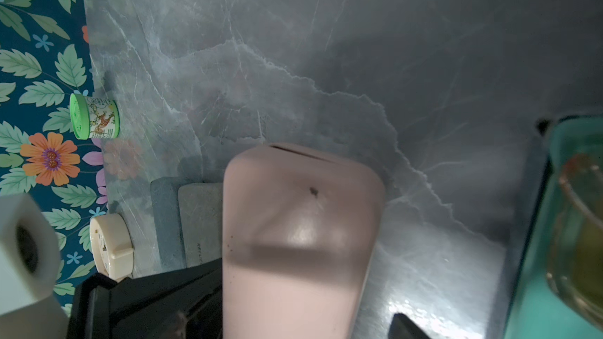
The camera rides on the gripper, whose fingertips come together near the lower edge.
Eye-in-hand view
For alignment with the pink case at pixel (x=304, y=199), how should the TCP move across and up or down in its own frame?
right 0.9 cm, up 5.0 cm
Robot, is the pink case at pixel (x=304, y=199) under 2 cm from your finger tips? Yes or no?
no
